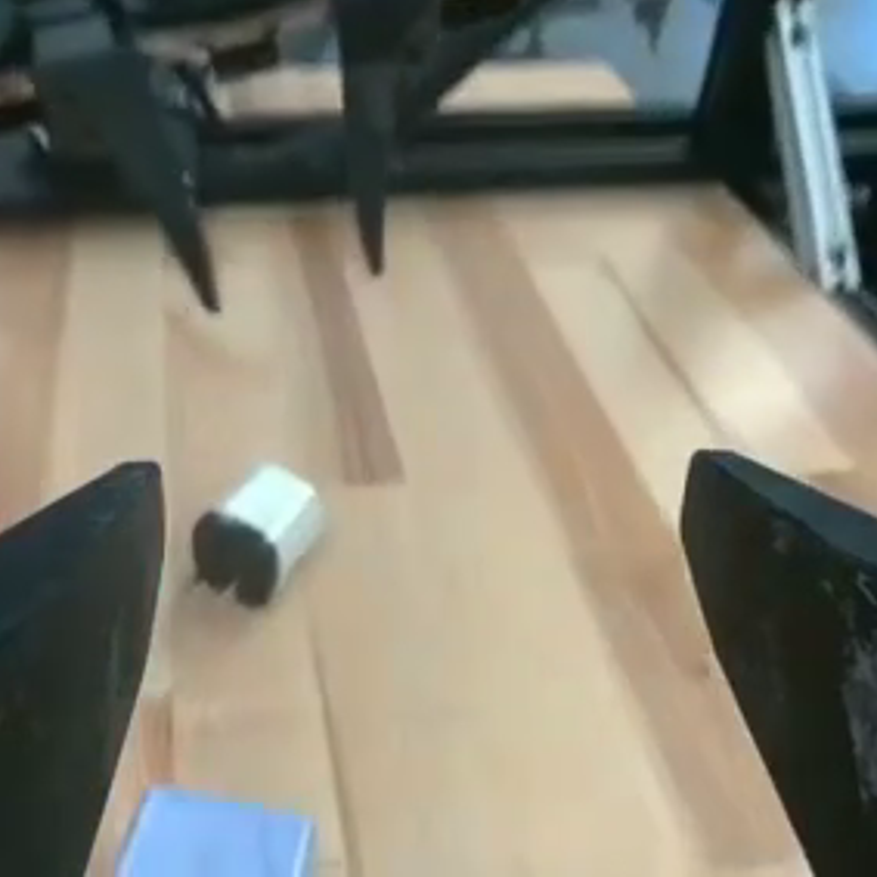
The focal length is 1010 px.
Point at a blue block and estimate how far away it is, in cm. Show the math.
Pixel: (190, 819)
Edge pixels: (131, 832), (311, 832)
Apparent size = 311 - 131 = 180 px
True size ≈ 4.3 cm
Depth = focal length · true size / apparent size = 1010 · 4.3 / 180 = 24.1 cm
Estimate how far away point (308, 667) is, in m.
0.31
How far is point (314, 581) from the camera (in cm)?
33.5
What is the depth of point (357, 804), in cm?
27.2
